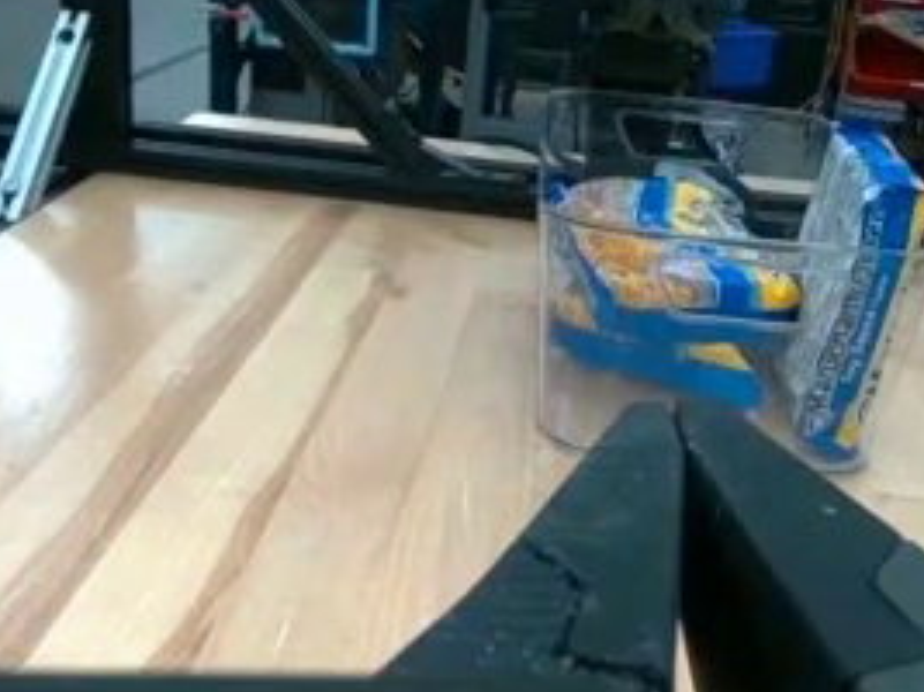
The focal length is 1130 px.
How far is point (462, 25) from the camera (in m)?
3.09
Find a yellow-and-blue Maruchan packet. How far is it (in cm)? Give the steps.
Pixel: (870, 212)
Edge pixels: (802, 438), (890, 146)
Size in the image = √((890 − 802)² + (438 − 146)²) = 305 px
Physical size ≈ 13.0 cm
Depth = focal length × physical size ÷ size in the image = 1130 × 13.0 ÷ 305 = 48.2 cm
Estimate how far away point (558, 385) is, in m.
0.47
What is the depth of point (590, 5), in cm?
57.1
